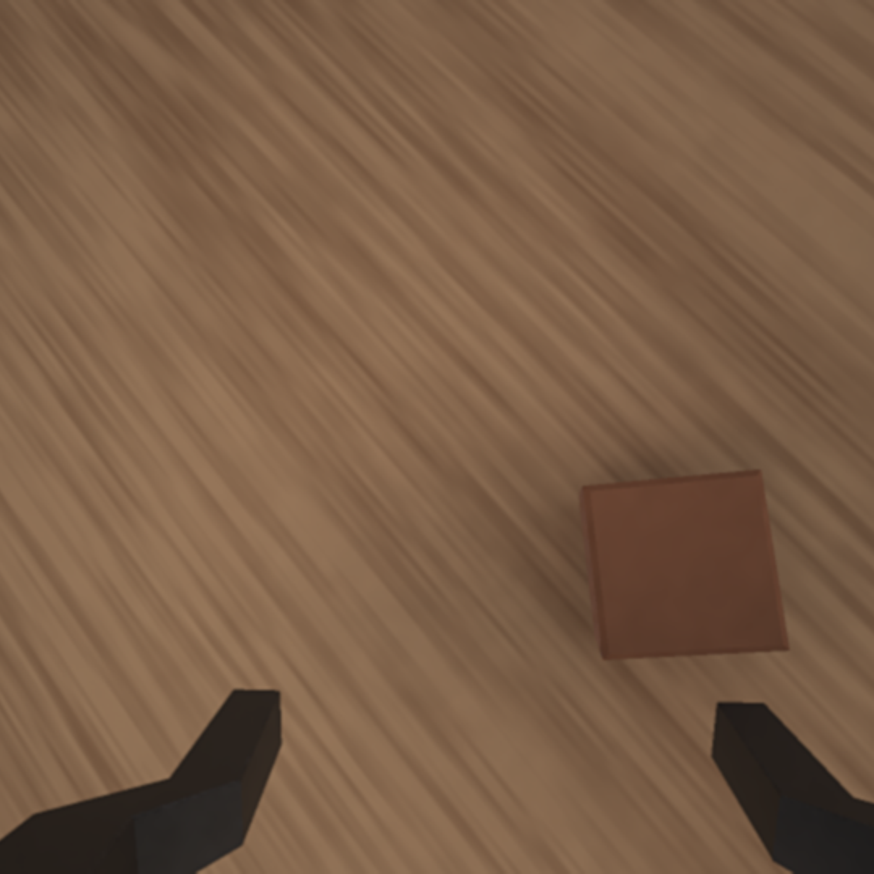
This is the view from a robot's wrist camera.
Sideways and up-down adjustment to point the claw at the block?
right by 3.4 centimeters and up by 2.7 centimeters
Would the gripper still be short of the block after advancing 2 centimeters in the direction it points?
no
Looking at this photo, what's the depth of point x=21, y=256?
19.8 centimeters
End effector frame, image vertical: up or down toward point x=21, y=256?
up
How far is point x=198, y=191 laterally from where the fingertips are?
left by 8.1 centimeters
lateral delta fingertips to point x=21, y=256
left by 13.6 centimeters
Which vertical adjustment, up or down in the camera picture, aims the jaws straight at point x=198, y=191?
up
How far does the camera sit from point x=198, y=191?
19.0 centimeters
